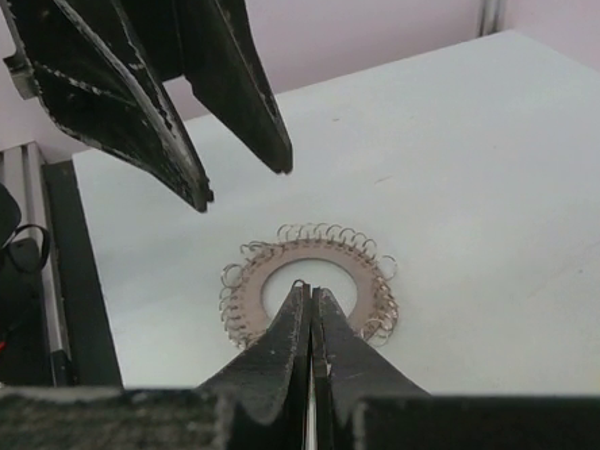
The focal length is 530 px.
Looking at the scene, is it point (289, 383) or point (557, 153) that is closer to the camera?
point (289, 383)

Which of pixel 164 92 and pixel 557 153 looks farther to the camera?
pixel 557 153

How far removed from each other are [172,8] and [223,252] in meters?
0.340

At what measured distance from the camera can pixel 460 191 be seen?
0.558 metres

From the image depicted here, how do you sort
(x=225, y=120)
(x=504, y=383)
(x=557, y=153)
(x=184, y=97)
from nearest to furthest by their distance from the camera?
(x=225, y=120) → (x=504, y=383) → (x=557, y=153) → (x=184, y=97)

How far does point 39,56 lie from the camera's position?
18.2 cm

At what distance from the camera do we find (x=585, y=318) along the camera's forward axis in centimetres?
42.6

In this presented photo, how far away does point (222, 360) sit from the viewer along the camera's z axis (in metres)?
0.428

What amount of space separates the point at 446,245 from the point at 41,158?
53.2 centimetres

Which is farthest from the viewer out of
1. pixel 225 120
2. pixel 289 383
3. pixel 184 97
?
pixel 184 97

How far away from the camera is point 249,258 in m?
0.509

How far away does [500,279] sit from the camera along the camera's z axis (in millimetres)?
465

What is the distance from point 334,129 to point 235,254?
0.236 m

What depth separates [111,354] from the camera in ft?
1.474

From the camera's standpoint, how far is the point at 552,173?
0.567 m

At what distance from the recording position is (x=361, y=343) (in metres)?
0.101

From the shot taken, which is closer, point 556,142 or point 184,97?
point 556,142

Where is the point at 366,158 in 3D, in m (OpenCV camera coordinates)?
(0.078, -0.077, 0.614)

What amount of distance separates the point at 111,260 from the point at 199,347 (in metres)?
0.153

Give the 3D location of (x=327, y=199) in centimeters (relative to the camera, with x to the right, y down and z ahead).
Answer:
(3.0, -2.7, 56.8)

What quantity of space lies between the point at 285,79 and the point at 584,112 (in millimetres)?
412

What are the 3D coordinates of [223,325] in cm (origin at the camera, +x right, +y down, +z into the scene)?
(-6.6, 8.6, 45.6)

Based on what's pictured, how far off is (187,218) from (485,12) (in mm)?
611
